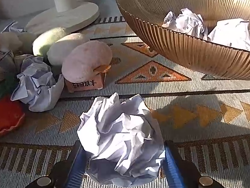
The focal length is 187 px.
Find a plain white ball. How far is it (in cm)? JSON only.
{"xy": [120, 140], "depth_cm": 9.9}
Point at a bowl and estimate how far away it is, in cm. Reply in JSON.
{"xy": [181, 54], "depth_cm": 15.4}
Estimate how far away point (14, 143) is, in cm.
16.2
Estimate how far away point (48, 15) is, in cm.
35.3
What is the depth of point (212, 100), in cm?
17.9
